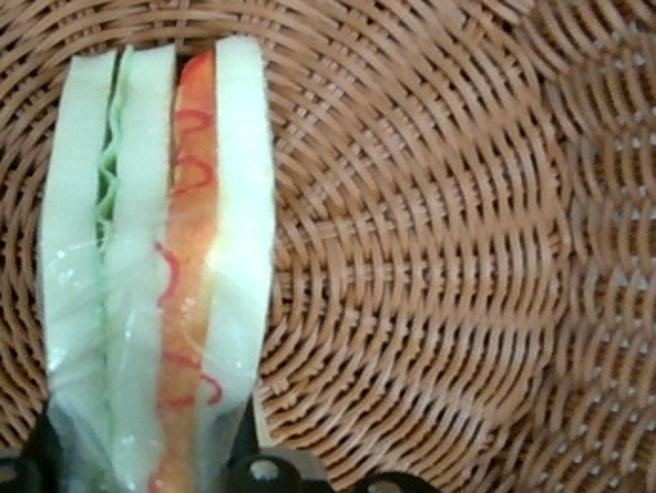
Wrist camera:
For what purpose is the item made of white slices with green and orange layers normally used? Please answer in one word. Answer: Eating
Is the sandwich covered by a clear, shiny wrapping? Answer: Yes, the sandwich is covered by a clear, shiny wrapping.
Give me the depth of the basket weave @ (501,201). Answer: 21.2 centimetres
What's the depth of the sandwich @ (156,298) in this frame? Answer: 13.9 centimetres
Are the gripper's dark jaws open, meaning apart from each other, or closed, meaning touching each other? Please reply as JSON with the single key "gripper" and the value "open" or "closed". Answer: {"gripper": "open"}
